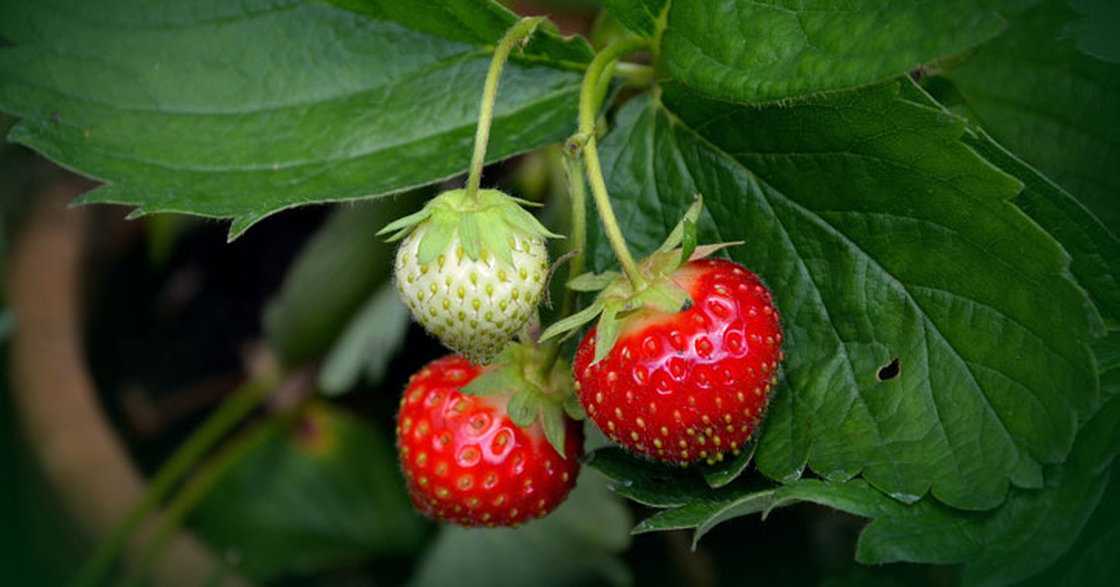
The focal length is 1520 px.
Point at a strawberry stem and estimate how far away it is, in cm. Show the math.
Pixel: (593, 155)
Opposite edges: (600, 53), (634, 288)
Span in the image = √((634 − 600)² + (288 − 53)²) = 237 px
Physical span ≈ 3.5 cm
Depth = focal length × physical span / span in the image = 1520 × 3.5 / 237 = 22.4 cm
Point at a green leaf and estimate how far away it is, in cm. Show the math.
Pixel: (878, 286)
Opposite edges: (665, 87), (1063, 458)
Span in the image = √((1063 − 665)² + (458 − 87)²) = 544 px
Physical span ≈ 7.5 cm
Depth = focal length × physical span / span in the image = 1520 × 7.5 / 544 = 21.0 cm
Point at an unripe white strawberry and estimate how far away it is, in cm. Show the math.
Pixel: (471, 269)
Opposite edges: (461, 190), (484, 362)
Span in the image = √((484 − 461)² + (362 − 190)²) = 174 px
Physical span ≈ 2.4 cm
Depth = focal length × physical span / span in the image = 1520 × 2.4 / 174 = 21.0 cm
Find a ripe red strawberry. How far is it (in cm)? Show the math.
Pixel: (688, 368)
Opposite edges: (609, 436), (771, 297)
Span in the image = √((771 − 609)² + (436 − 297)²) = 213 px
Physical span ≈ 3.0 cm
Depth = focal length × physical span / span in the image = 1520 × 3.0 / 213 = 21.4 cm
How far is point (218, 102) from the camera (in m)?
0.257
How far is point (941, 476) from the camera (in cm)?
20.5
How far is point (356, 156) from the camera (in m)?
0.244
